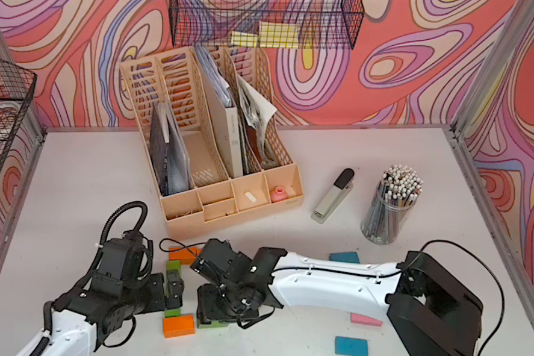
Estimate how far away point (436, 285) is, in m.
0.50
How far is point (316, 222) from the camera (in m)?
1.04
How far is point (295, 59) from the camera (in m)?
1.12
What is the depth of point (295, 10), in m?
1.02
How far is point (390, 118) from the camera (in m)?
1.26
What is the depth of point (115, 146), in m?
1.24
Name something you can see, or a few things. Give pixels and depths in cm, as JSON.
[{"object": "yellow sticky notes pad", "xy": [281, 35], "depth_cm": 84.1}, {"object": "beige plastic file organizer", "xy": [218, 149], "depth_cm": 105.8}, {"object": "teal block", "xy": [357, 348], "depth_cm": 85.1}]
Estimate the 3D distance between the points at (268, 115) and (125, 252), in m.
0.48
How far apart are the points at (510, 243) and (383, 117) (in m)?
0.45
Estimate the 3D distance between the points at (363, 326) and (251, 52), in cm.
66.6
